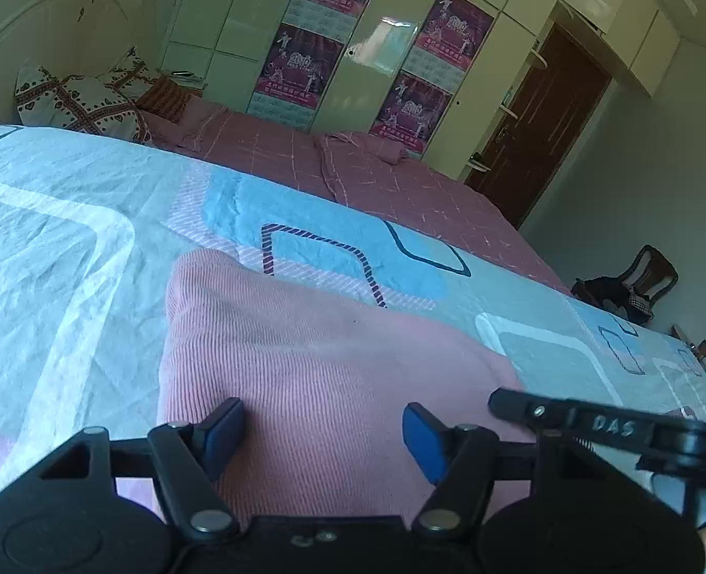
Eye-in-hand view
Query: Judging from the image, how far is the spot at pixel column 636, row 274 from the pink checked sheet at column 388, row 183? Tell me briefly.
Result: Roughly 2.22 meters in a straight line.
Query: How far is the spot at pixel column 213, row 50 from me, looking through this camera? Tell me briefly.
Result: Looks like 1.83 meters.
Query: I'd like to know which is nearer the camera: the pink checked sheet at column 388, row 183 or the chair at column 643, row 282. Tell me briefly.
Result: The pink checked sheet sits closer.
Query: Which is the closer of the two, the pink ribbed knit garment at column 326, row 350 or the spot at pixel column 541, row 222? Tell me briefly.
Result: the pink ribbed knit garment at column 326, row 350
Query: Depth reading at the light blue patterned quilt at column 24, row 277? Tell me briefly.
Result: Depth: 0.17 meters.
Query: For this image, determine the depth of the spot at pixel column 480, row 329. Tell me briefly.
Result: That's 0.39 meters.
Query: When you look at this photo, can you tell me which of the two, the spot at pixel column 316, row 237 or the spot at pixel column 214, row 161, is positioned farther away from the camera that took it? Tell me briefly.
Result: The spot at pixel column 214, row 161 is the farther one.
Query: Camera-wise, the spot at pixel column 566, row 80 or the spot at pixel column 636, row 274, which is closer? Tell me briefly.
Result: The spot at pixel column 636, row 274 is nearer the lens.
